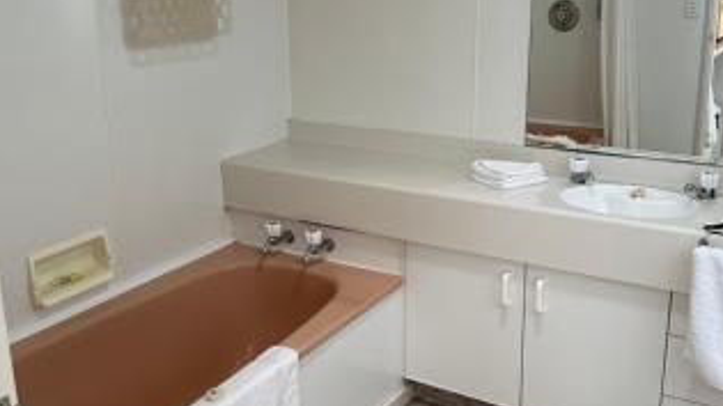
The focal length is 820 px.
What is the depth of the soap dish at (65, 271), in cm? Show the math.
Edges: (29, 286), (112, 255)
Physical size: about 27.0 cm
Size in pixels = sqrt((112 - 29)^2 + (286 - 255)^2) = 89 px
Distance = focal length * physical size / size in pixels = 820 * 27.0 / 89 = 248.8 cm
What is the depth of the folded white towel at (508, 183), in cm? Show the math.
Edges: (471, 178), (546, 181)
Physical size: about 24.4 cm
Size in pixels = sqrt((546 - 471)^2 + (181 - 178)^2) = 75 px
Distance = focal length * physical size / size in pixels = 820 * 24.4 / 75 = 266.8 cm
